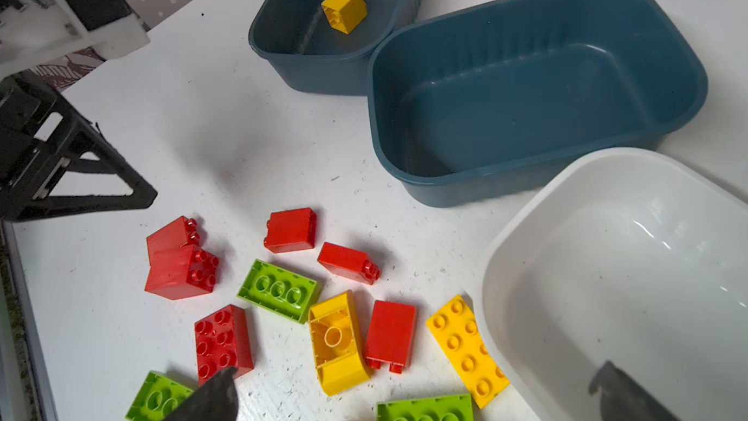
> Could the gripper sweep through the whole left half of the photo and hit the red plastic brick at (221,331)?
yes
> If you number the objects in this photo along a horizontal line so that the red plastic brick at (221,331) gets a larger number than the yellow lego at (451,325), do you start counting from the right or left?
right
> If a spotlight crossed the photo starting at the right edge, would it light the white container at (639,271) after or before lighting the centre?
before
